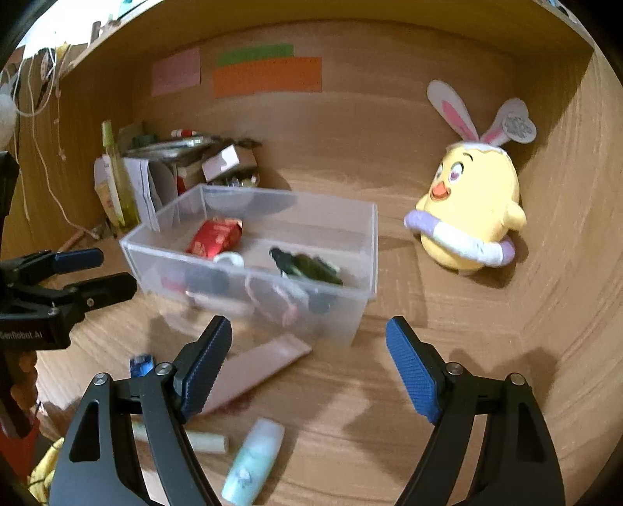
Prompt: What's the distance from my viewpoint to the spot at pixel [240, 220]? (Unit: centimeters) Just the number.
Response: 33.0

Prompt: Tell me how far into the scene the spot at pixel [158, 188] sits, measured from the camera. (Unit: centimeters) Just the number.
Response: 32.5

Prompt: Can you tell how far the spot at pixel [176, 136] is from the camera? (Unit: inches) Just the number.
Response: 15.9

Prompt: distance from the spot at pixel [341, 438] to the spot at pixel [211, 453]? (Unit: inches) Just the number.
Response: 3.8

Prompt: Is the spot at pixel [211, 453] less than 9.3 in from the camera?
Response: Yes

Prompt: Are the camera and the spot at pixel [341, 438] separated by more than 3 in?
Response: Yes

